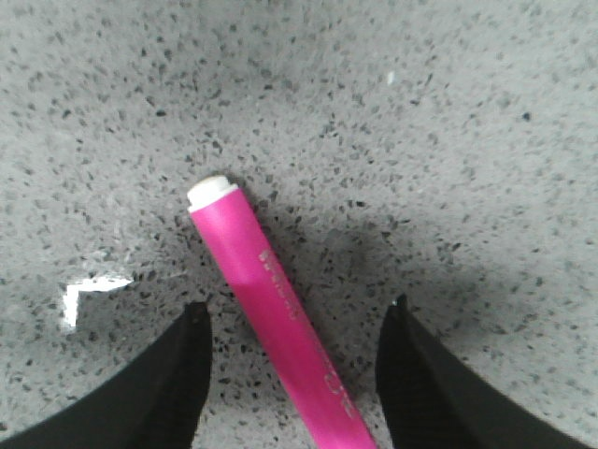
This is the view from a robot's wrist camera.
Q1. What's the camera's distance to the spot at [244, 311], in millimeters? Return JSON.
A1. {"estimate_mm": 131}

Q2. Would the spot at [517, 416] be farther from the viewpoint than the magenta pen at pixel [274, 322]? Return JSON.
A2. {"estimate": false}

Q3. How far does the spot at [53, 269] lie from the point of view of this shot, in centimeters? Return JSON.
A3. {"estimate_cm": 13.1}

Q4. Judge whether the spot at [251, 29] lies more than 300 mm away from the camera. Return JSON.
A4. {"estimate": false}

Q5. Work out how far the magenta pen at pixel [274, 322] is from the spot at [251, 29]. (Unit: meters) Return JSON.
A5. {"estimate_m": 0.083}

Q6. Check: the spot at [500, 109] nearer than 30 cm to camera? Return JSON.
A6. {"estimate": true}

